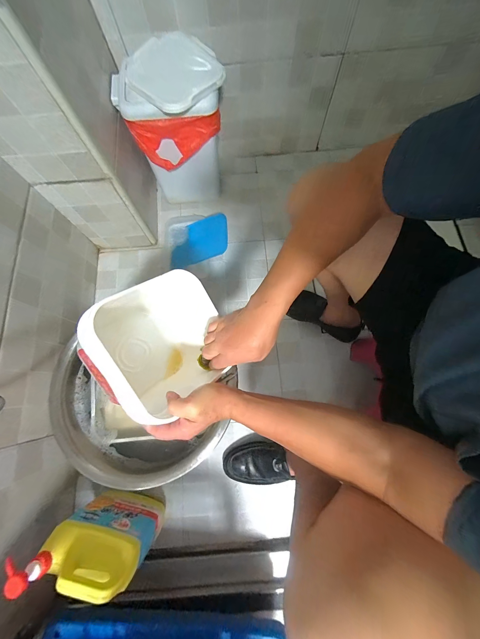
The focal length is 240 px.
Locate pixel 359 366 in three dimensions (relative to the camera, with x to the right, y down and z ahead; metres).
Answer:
(0.364, 0.144, 0.744)

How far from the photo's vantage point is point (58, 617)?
1.601ft

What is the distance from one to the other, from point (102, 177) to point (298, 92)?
26.30 inches

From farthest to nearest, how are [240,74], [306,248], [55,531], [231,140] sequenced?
[231,140]
[240,74]
[55,531]
[306,248]

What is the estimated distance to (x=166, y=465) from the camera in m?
0.592

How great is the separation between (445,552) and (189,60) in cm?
101.8

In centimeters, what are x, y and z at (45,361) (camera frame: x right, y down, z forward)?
(-48.8, 10.6, 61.1)

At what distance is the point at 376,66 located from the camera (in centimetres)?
72.9

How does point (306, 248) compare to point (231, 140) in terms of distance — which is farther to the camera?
point (231, 140)

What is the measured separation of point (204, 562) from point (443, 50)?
1.577 metres

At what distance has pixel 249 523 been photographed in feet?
2.160

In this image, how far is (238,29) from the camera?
622 millimetres

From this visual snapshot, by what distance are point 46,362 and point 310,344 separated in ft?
2.398

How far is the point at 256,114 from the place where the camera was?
830 millimetres

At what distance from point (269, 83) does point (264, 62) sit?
0.058 m

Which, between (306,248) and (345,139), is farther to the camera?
(345,139)

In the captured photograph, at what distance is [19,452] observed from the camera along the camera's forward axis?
521mm

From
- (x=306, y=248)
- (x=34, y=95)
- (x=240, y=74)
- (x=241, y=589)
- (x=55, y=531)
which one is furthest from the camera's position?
(x=240, y=74)

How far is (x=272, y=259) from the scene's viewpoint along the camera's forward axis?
0.855 metres

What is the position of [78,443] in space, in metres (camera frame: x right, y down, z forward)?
(-0.392, 0.304, 0.594)

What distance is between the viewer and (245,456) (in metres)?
0.661

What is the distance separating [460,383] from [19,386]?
76.3 centimetres

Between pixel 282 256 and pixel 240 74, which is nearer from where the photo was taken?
pixel 282 256
